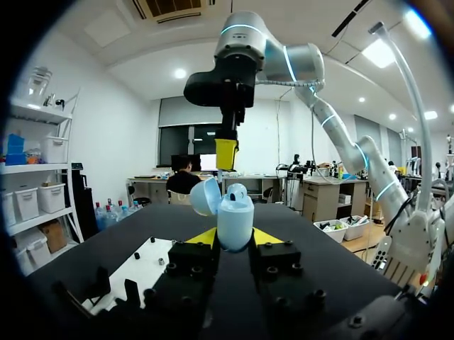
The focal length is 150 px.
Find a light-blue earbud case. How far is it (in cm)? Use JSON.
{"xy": [235, 220], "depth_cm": 9.4}
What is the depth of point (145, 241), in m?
0.297
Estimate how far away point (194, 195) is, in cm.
11.3
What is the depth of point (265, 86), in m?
2.470
